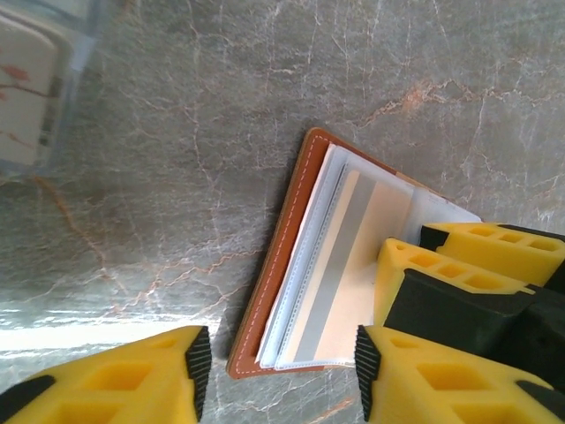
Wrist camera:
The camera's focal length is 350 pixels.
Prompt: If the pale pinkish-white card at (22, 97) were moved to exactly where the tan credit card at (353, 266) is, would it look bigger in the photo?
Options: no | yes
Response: no

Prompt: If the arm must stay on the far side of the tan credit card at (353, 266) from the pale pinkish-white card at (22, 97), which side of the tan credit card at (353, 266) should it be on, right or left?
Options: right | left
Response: right

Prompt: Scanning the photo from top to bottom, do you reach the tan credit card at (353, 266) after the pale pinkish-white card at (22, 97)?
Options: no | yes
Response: yes

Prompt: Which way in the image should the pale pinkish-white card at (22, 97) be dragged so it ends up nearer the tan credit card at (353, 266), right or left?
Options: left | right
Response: right

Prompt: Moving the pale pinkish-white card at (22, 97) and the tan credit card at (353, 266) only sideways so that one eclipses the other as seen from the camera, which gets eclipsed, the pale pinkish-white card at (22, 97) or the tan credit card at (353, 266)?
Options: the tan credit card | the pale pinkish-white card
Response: the tan credit card

